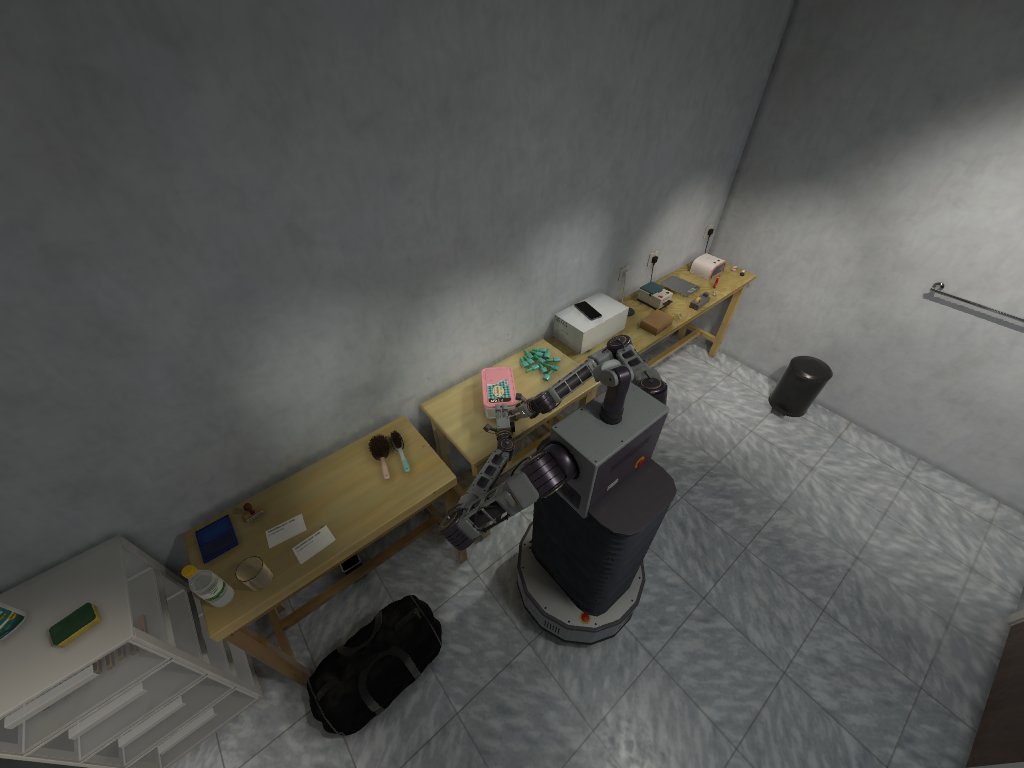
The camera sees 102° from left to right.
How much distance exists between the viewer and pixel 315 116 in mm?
1118

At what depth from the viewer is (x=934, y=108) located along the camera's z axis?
1.959 meters

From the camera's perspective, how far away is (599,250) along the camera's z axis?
2251 mm

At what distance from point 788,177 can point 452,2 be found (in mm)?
2304

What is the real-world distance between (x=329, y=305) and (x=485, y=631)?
161.5cm

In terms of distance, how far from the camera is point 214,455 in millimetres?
1461

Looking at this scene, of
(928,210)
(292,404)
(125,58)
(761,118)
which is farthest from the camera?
(761,118)

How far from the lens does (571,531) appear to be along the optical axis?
58.39 inches

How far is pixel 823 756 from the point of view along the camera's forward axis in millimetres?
1634

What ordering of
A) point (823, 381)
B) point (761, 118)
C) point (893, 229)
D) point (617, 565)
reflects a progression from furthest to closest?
point (823, 381) → point (761, 118) → point (893, 229) → point (617, 565)

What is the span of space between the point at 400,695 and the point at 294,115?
216.2 cm

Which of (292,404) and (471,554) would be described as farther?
(471,554)

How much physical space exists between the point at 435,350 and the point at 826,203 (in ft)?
8.033

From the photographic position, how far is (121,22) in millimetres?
830

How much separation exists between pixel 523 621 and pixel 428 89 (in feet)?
7.167

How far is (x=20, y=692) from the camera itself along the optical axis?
1077 millimetres

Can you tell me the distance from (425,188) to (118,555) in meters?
1.568

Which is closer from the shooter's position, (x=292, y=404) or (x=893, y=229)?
(x=292, y=404)

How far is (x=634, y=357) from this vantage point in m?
1.604

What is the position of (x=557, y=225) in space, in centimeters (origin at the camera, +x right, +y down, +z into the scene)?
(21.3, -74.2, 193.8)

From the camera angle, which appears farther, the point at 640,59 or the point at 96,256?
the point at 640,59

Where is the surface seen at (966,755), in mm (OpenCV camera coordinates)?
(1794, 1466, 1634)

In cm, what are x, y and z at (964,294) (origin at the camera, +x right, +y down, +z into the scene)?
(235.9, -46.7, 215.9)
